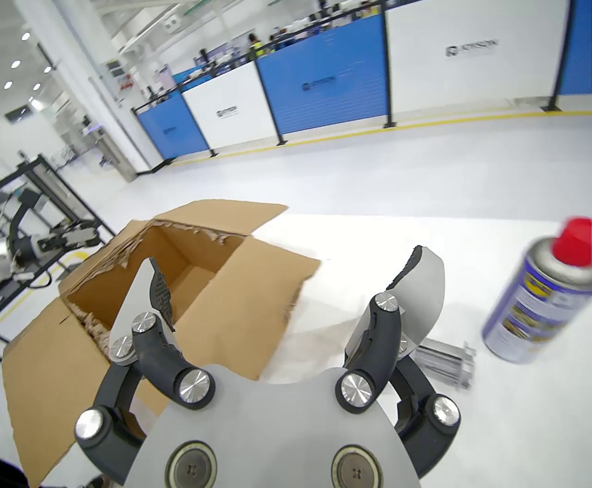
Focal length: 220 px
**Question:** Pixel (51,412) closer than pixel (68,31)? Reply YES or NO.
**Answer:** YES

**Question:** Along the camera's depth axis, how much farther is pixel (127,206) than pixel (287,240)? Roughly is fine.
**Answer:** 286 centimeters

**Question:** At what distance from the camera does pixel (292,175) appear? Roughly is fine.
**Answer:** 238 centimeters

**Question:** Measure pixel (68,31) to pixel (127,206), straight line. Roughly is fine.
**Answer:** 266 centimeters

